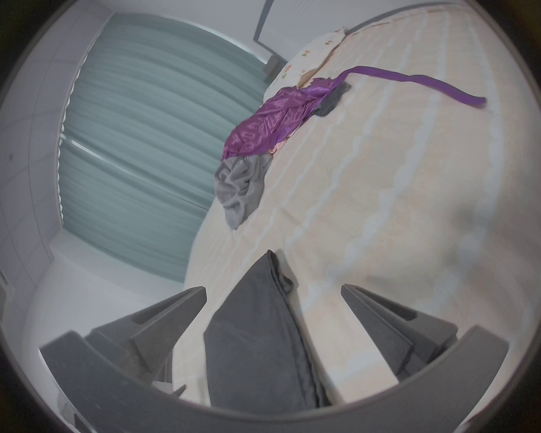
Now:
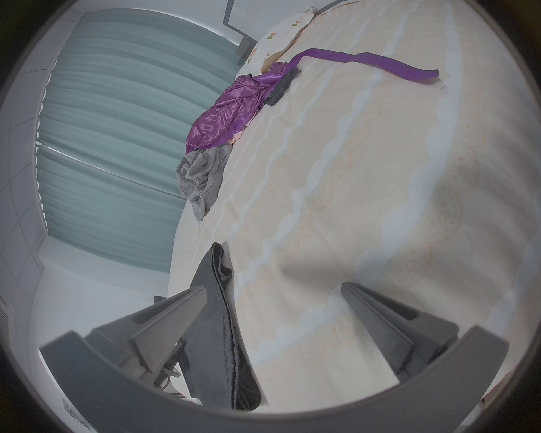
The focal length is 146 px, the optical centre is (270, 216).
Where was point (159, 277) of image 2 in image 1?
[171, 285]
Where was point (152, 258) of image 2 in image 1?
[166, 265]
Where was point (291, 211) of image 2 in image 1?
[382, 212]
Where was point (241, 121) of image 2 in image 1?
[284, 131]
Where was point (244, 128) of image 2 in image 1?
[287, 138]
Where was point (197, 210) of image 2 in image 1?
[232, 218]
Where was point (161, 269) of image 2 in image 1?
[174, 278]
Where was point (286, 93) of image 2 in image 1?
[339, 105]
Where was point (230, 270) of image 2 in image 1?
[290, 280]
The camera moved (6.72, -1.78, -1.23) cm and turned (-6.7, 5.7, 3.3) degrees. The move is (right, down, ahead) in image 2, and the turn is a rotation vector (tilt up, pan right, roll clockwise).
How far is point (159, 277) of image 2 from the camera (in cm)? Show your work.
Same point in image 1: (171, 285)
Lens distortion: too large to triangulate
Depth by eye ≈ 205.3 cm
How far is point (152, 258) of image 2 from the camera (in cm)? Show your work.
Same point in image 1: (166, 265)
Lens distortion: too large to triangulate
Depth by eye ≈ 191.6 cm
